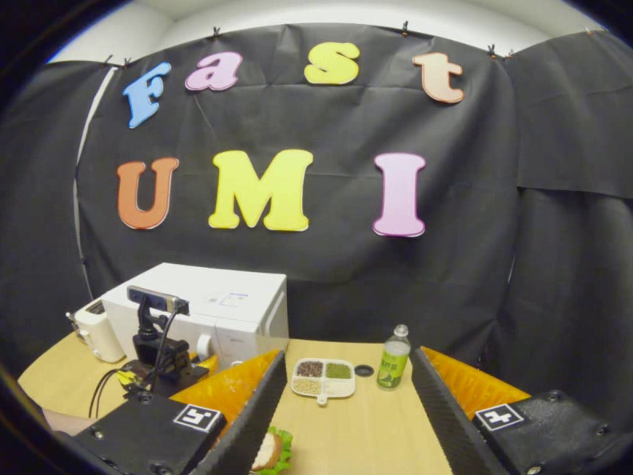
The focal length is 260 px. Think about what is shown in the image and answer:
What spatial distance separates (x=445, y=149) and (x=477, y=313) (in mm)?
657

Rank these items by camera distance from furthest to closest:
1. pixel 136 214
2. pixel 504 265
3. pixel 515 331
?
pixel 136 214 → pixel 504 265 → pixel 515 331

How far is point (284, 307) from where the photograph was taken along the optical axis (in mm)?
682

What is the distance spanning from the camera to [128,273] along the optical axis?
0.875 m

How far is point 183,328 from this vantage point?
0.417 m

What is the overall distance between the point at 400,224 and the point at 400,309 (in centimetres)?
32.9

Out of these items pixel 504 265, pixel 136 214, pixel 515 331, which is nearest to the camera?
pixel 515 331

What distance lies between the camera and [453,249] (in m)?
0.747

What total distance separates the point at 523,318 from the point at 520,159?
613 millimetres

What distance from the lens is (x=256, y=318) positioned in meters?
0.440

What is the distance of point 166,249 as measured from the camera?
2.781ft

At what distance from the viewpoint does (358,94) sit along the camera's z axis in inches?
29.16

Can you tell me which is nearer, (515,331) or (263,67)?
(515,331)

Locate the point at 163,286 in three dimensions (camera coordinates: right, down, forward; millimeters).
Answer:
(-392, 132, 553)

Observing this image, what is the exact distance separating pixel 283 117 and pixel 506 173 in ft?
2.593

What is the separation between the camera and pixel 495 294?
0.717 m

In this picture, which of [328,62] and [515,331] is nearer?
[515,331]

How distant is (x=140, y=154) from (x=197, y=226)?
1.487 ft

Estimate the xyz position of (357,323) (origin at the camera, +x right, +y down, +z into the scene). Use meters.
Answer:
(0.139, 0.337, 0.831)

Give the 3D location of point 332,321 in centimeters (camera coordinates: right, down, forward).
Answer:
(5.1, 32.8, 84.3)

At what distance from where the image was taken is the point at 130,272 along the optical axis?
87.3cm

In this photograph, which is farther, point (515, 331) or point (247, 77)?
point (247, 77)

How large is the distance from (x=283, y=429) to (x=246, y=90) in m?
1.132
